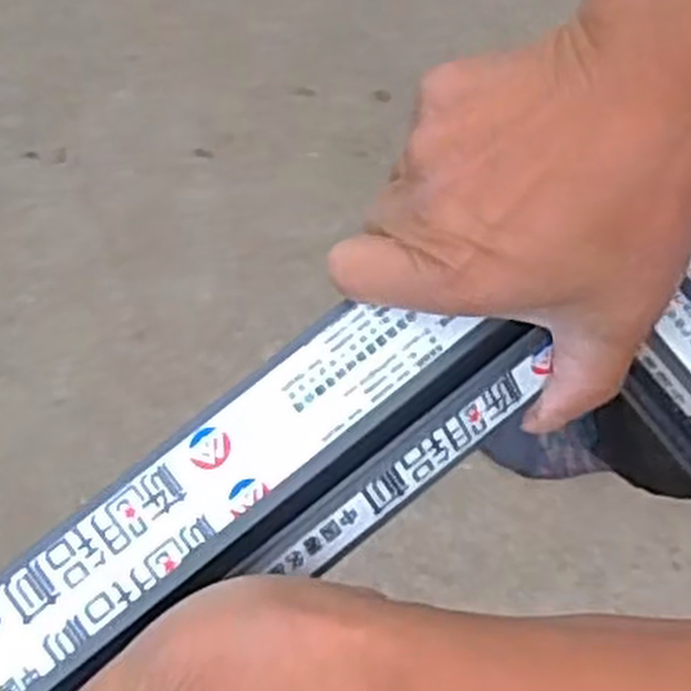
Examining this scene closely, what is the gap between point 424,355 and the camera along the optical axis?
14.29 inches

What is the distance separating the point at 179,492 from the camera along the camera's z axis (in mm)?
352

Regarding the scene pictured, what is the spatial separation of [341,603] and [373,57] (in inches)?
45.60

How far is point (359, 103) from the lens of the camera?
1354 mm

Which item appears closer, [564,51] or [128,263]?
[564,51]

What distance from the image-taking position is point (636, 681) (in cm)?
28.5

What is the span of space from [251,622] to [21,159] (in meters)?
1.117

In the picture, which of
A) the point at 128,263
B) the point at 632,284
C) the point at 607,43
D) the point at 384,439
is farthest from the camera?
the point at 128,263

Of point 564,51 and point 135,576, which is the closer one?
point 564,51

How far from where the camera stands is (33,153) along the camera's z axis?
4.279 ft

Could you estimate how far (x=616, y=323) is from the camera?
1.109 feet

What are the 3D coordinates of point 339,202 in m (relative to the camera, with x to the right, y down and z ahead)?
(-0.008, -0.195, 1.328)

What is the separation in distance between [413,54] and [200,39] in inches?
11.86

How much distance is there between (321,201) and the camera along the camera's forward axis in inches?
52.13

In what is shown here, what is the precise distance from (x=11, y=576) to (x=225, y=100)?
1.081m

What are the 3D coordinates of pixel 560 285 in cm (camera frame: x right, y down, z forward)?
(7.0, -2.0, 32.5)

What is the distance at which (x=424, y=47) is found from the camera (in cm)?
137.5

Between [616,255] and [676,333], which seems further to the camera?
[676,333]

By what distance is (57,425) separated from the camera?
1259 millimetres

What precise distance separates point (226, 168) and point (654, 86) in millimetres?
1080

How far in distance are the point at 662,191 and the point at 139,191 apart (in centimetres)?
109.6

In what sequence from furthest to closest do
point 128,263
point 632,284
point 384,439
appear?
point 128,263 → point 384,439 → point 632,284

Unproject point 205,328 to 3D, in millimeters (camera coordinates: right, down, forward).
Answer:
(-185, -23, 1285)
